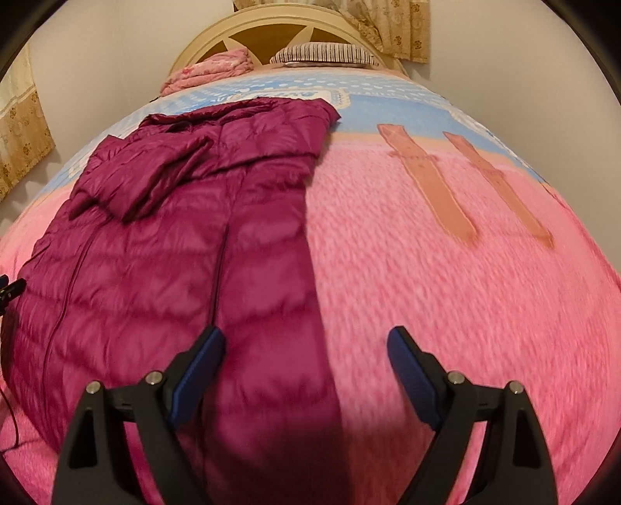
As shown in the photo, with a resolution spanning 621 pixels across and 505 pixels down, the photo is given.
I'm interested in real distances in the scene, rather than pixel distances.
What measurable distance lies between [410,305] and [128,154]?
0.30m

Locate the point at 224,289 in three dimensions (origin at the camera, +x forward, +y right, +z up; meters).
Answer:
(0.122, -0.042, -0.012)

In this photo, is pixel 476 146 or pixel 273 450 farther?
pixel 476 146

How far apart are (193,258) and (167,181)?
0.10 metres

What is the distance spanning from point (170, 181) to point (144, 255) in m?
0.08

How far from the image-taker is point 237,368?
9.6 centimetres

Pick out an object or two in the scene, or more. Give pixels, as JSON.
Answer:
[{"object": "thin dark cable", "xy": [15, 425]}]

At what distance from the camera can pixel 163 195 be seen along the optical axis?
17.7 centimetres

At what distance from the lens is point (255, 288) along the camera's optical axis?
4.73 inches

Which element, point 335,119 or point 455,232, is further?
point 335,119

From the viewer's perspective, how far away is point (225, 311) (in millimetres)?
114

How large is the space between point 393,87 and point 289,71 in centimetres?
60.3

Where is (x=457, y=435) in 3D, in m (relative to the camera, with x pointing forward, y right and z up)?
(0.042, 0.041, -0.046)

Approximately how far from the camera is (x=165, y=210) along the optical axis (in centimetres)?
16.6

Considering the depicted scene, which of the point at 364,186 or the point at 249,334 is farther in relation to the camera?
the point at 364,186

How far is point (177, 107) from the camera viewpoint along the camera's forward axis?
21.93 inches

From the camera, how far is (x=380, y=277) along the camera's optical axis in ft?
0.42

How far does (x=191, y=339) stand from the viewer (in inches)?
4.07
